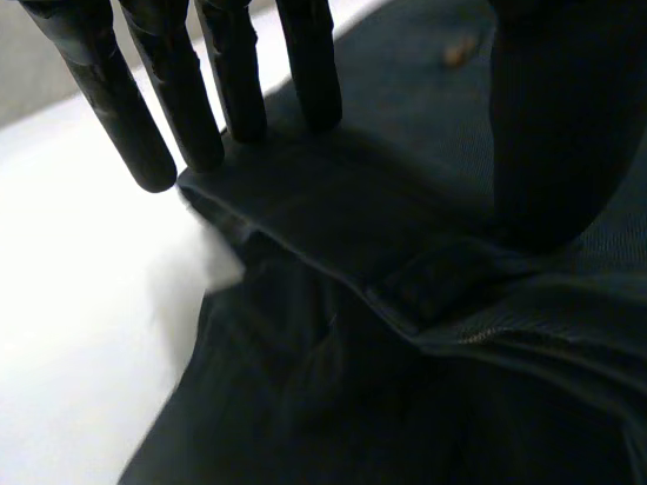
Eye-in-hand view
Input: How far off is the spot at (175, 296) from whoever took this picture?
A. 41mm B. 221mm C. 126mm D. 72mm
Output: B.
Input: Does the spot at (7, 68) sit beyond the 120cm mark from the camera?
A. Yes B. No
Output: B.
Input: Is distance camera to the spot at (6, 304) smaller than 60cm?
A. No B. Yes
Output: B.
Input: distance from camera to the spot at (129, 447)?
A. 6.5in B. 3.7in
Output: A.
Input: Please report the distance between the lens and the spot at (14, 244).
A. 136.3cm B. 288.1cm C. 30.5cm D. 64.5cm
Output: C.
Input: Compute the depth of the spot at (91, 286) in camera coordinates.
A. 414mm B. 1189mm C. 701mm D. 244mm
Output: D.
